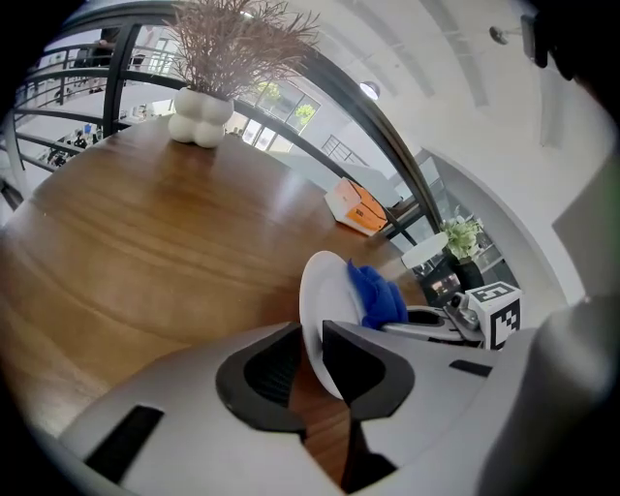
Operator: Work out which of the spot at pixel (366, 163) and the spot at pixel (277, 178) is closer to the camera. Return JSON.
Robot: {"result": "spot at pixel (277, 178)"}
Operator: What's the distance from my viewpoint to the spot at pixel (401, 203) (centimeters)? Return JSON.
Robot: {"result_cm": 241.4}
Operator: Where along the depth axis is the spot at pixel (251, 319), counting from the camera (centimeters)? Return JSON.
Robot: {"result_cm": 10.2}
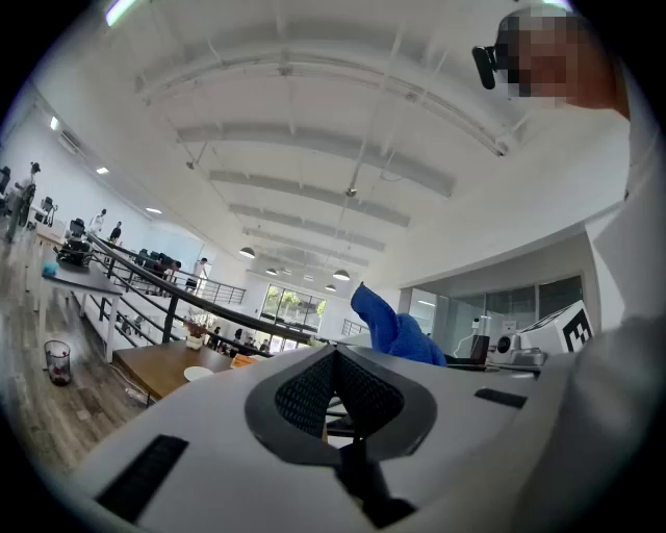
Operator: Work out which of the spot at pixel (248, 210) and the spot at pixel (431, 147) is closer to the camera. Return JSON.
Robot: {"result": "spot at pixel (431, 147)"}
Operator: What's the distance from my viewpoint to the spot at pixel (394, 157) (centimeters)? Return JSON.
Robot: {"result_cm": 210.8}
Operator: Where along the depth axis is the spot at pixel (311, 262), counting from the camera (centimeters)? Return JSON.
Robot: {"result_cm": 666.9}
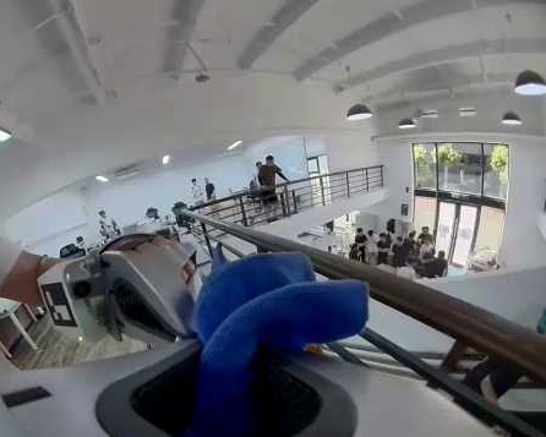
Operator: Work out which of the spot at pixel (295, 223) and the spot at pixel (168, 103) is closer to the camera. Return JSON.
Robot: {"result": "spot at pixel (168, 103)"}
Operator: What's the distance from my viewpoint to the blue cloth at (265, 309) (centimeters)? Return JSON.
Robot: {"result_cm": 8.4}
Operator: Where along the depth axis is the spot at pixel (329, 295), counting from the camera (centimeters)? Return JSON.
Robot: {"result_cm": 9.3}
